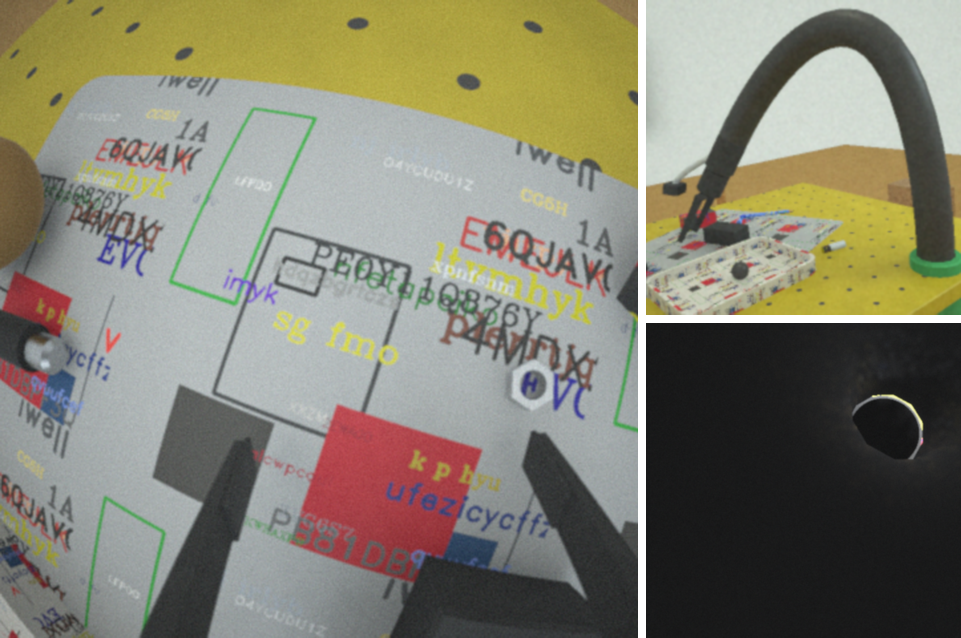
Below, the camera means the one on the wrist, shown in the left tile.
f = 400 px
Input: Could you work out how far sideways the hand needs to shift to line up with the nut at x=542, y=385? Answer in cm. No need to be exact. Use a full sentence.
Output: The horizontal offset in the image from the tool tip to the nut at x=542, y=385 is 5cm right.
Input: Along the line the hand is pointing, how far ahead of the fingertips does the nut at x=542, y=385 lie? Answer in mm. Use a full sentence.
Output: The forward distance from the fingertips along the approach axis to the nut at x=542, y=385 is 20mm.
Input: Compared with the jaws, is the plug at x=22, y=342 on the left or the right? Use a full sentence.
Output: In the photo, the plug at x=22, y=342 is found to the left of the gripper.
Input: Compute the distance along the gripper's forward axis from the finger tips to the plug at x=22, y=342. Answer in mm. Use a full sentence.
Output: For the fingertips to be even with the plug at x=22, y=342, the arm must advance 24mm.
